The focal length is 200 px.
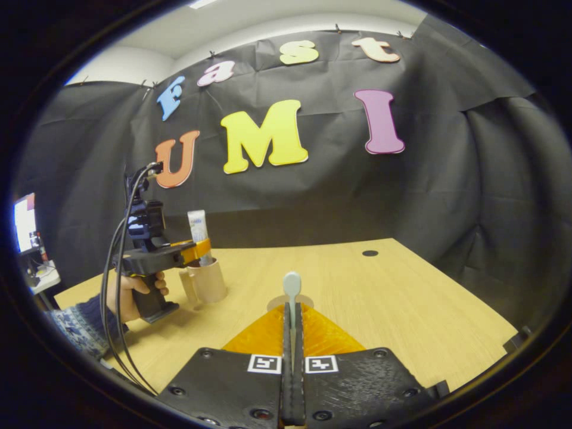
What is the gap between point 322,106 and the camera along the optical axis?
0.612 metres

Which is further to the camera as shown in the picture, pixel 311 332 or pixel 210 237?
pixel 210 237

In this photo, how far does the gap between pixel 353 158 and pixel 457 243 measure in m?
0.560

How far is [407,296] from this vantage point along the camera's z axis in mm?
267

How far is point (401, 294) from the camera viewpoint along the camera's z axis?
28.0cm

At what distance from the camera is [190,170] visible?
78.1 centimetres

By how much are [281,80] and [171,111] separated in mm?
686

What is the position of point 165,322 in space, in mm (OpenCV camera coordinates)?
(-223, 217, 238)

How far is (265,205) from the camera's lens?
2.317 ft

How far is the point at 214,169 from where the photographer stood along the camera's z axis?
75.1cm

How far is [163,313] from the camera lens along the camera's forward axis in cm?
19.7

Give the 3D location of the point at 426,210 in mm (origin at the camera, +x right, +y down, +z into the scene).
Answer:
(500, -20, 548)

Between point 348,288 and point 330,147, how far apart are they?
51.8 centimetres

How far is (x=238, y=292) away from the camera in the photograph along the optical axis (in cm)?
36.8

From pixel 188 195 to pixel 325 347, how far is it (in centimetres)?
86.1

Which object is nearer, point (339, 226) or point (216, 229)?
point (339, 226)

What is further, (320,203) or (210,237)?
(210,237)

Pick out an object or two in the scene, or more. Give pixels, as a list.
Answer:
- toothbrush (292, 298)
